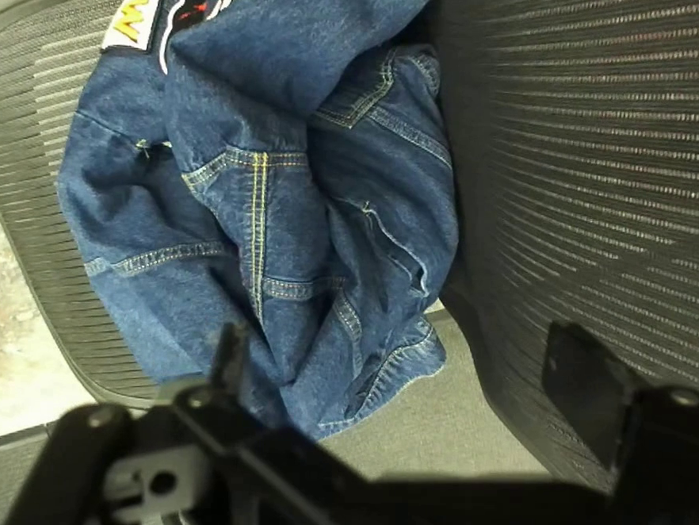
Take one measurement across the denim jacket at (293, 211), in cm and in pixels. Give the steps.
Actual size: about 33.7 cm
Edge pixels: (63, 211), (456, 211)
Size in pixels = 456 - 63 = 393 px
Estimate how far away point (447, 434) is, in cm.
124.1
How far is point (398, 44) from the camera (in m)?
0.490
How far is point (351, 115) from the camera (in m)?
0.494
